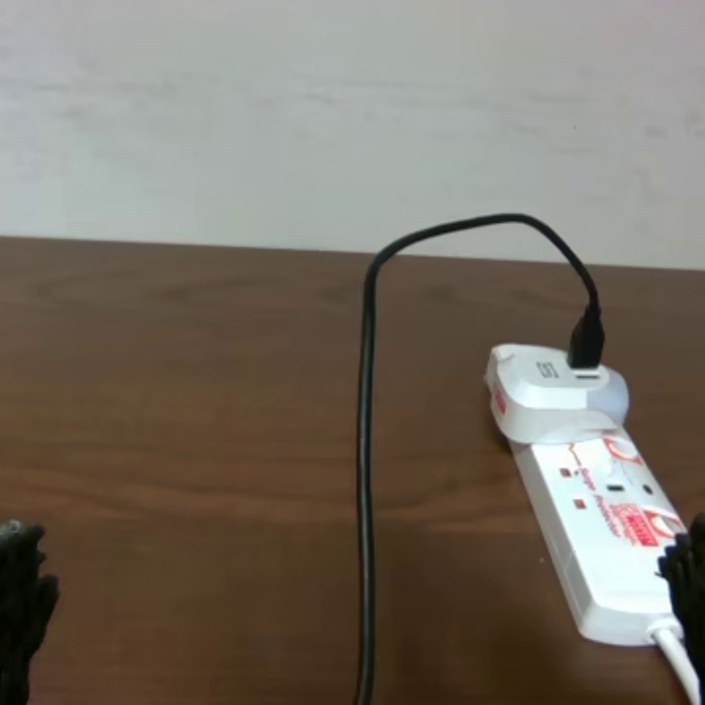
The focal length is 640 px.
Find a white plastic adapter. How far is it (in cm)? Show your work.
Pixel: (610, 521)
Opposite edges: (539, 347), (655, 640)
Span in the image = sqrt((655 - 539)**2 + (640 - 347)**2) = 315 px
True span ~ 15.6 cm
Distance = focal length * true span / span in the image = 640 * 15.6 / 315 = 31.7 cm
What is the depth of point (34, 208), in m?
0.593
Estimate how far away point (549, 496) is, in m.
0.317
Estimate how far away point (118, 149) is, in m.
0.568
